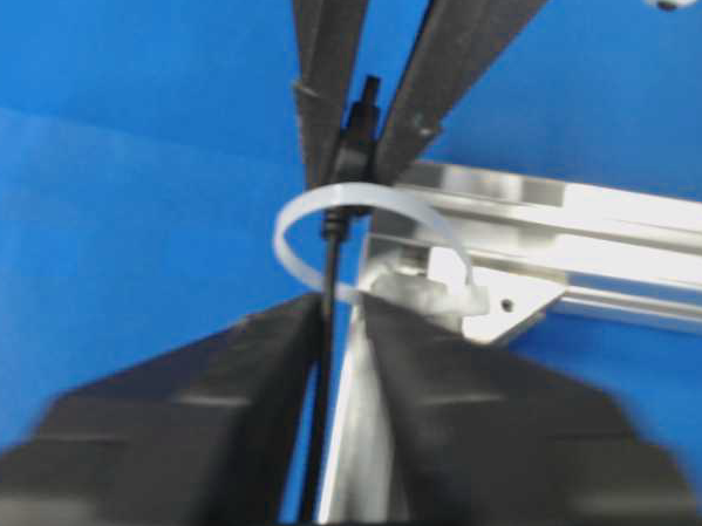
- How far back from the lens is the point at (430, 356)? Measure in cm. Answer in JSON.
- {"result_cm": 9}
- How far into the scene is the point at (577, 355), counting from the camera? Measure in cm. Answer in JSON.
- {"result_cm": 22}
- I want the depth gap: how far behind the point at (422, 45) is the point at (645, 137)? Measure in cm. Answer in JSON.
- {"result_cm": 14}
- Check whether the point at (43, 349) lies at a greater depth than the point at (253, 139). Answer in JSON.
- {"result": false}
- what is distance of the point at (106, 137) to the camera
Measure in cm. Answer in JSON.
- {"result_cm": 25}
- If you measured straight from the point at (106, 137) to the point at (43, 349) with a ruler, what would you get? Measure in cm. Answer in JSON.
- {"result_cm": 8}
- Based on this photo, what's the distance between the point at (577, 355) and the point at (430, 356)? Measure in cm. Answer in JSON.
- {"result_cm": 14}
